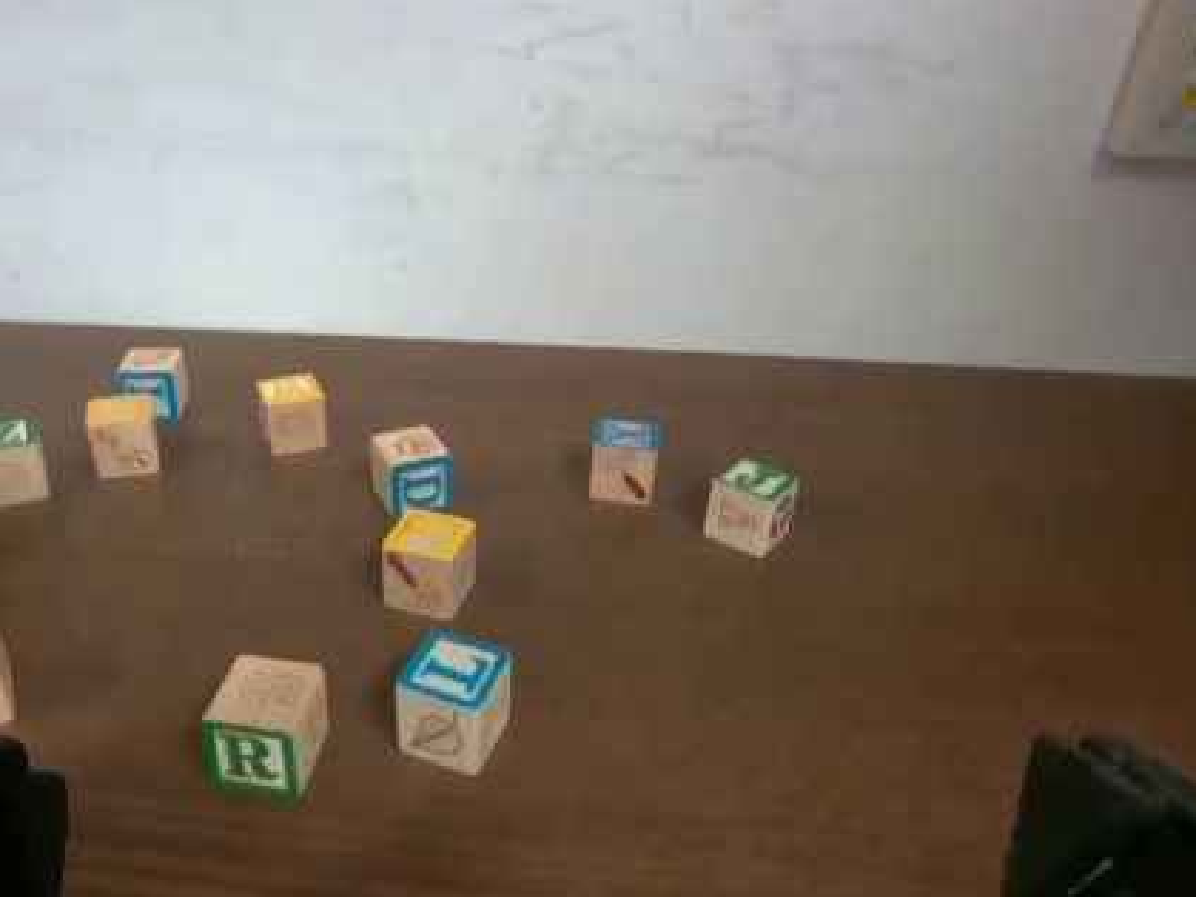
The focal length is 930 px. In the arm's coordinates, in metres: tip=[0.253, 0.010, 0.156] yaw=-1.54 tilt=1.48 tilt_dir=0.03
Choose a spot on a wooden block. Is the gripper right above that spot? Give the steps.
Wooden block: pixel (266, 713)
Going straight down, the gripper lands: below the image
Offset right in the image ≈ -0.070 m
Offset up in the image ≈ 0.145 m
Image right, in the arm's axes = (cos(yaw), sin(yaw)) = (cos(-1.54), sin(-1.54)) = (0.031, -1.000)
Image up, in the arm's axes = (-sin(yaw), cos(yaw)) = (1.000, 0.031)
Move = offset right × image right + offset up × image up = -0.070 × (0.031, -1.000) + 0.145 × (1.000, 0.031) = (0.143, 0.074) m
Target = tip + move = (0.253, 0.010) + (0.143, 0.074) = (0.396, 0.084) m
Distance to move = √(0.143² + 0.074²) = 0.161 m
Lined up (within 0.02 m)? 0.161 ≥ 0.02, so no
